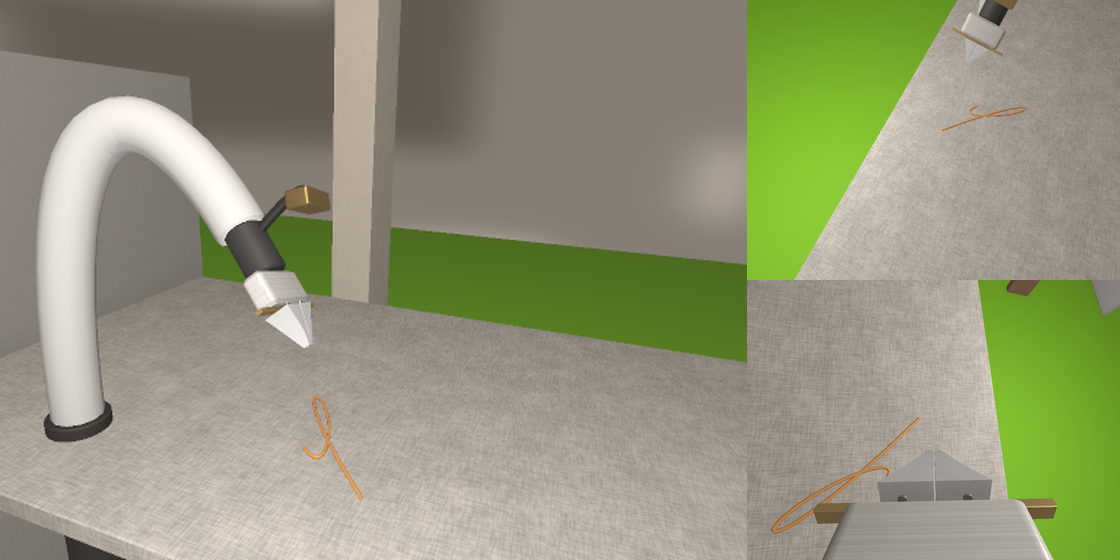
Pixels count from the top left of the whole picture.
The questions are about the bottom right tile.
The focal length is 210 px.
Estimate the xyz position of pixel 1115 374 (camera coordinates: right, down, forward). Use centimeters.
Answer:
(130.0, -32.7, 148.8)

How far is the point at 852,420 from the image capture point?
1.108ft

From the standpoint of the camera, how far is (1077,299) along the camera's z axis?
1629 millimetres

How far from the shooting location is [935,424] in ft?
1.221

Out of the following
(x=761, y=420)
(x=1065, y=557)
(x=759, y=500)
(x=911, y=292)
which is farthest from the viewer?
(x=1065, y=557)

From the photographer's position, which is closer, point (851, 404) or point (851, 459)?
point (851, 459)

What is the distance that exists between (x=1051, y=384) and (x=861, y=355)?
4.171ft

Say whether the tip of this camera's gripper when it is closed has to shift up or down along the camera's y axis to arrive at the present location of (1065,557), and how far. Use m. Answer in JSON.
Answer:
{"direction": "down", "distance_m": 0.633}

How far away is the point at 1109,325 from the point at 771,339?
2.186m

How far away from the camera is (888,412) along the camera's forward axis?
0.357 metres

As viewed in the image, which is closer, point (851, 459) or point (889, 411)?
point (851, 459)

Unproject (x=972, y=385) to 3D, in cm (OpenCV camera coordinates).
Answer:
(7.8, -6.9, 41.6)

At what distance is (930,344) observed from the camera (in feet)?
1.372

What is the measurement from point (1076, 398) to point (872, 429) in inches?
55.87

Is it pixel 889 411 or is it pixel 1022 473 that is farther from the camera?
pixel 1022 473

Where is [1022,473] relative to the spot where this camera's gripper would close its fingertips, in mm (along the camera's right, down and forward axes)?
(458, 248, 907)

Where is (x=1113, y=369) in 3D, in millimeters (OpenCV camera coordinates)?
(1303, -368, 1501)

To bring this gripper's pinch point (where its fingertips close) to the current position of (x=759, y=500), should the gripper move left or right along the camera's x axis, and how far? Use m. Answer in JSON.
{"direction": "left", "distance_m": 0.233}

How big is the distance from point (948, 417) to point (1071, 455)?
112.2cm

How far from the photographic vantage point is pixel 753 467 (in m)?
0.286

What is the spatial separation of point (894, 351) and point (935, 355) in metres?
0.080

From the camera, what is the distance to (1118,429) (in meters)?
1.339

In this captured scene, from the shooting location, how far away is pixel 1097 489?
116.5cm

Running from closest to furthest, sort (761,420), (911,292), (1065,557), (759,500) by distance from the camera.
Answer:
(759,500) → (761,420) → (911,292) → (1065,557)

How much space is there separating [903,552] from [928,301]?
480 millimetres

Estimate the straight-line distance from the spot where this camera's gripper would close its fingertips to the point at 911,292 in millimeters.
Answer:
410

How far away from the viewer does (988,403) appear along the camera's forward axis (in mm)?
414
